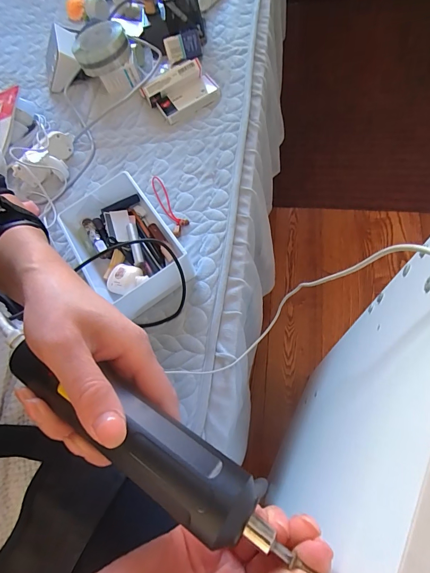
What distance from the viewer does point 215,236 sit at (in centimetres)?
54.3

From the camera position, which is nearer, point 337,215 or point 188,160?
point 188,160

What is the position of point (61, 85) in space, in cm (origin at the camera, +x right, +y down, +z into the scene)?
(-37.3, -49.0, 80.5)

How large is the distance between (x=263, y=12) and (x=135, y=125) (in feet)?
1.410

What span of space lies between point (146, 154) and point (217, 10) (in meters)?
0.461

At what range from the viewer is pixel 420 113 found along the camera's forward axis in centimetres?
123.1

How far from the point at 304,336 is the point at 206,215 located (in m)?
0.512

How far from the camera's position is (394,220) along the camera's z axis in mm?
1026

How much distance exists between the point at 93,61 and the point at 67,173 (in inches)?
10.50

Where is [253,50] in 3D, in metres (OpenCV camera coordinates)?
(0.083, -0.510, 0.713)

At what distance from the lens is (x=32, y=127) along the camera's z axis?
2.464ft

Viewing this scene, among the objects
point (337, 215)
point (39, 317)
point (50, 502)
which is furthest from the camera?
point (337, 215)

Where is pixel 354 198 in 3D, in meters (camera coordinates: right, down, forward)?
(0.461, -0.289, 1.088)

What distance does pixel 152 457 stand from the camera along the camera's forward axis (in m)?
0.163

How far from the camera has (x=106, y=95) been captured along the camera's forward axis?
78.7cm

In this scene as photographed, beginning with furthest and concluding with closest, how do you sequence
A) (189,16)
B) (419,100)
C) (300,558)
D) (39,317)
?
(419,100) → (189,16) → (39,317) → (300,558)

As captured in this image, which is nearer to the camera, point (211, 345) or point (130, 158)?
point (211, 345)

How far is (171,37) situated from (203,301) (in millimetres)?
606

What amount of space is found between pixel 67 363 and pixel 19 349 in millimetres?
55

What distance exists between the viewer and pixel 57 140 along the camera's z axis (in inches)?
27.08

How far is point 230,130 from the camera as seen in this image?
63.2 centimetres

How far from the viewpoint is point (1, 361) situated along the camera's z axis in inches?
14.25
